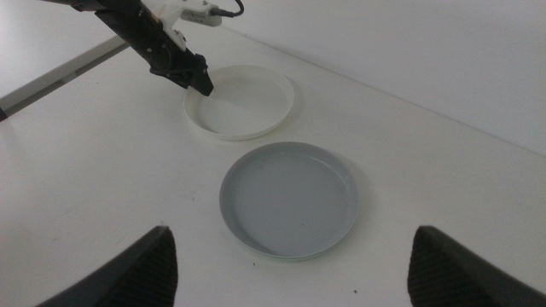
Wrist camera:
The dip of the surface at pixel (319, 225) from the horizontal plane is 1 deg.
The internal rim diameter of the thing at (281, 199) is 177 mm.
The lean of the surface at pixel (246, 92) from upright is 90 deg.
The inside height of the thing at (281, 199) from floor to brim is 11 mm.
